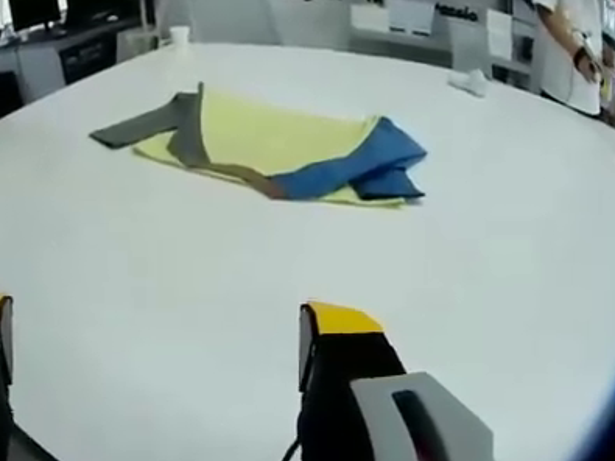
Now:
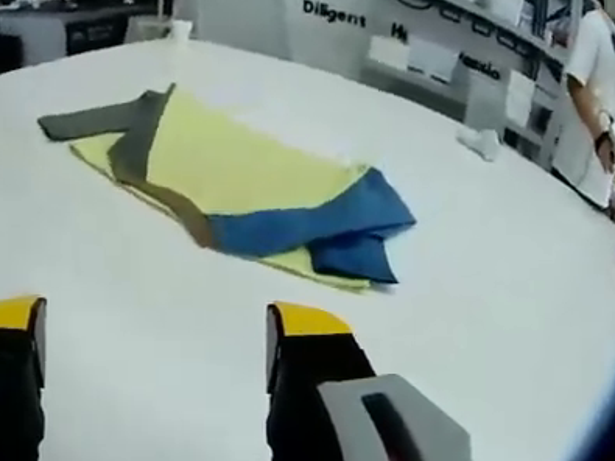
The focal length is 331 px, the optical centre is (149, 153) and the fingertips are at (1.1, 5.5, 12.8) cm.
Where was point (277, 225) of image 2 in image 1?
[323, 173]
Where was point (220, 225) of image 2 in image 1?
[281, 181]
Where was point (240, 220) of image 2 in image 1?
[295, 175]
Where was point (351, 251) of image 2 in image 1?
[383, 180]
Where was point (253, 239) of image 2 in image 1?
[308, 186]
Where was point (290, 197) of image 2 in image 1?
[326, 151]
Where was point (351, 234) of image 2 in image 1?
[380, 169]
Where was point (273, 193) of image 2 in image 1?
[312, 151]
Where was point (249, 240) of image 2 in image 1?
[306, 187]
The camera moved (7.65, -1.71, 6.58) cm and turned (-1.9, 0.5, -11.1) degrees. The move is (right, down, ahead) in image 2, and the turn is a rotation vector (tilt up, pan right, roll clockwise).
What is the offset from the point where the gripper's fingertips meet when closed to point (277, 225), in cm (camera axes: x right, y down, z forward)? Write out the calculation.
In image 1: (323, 173)
Lens distortion: too large to triangulate
Depth: about 28.9 cm
Right of the camera: about 11.9 cm
Down from the camera: about 6.7 cm
Offset = (right, down, depth) - fingertips = (11.9, 6.7, 28.9) - (1.1, 5.5, 12.8) = (10.8, 1.2, 16.1) cm
If I closed now, would that point be between the fingertips? no
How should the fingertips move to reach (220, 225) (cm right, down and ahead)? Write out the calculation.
In image 1: (281, 181)
Lens distortion: too large to triangulate
Depth: about 29.6 cm
Right of the camera: about 6.5 cm
Down from the camera: about 6.6 cm
Offset = (right, down, depth) - fingertips = (6.5, 6.6, 29.6) - (1.1, 5.5, 12.8) = (5.4, 1.1, 16.8) cm
If I closed now, would that point be between the fingertips? no
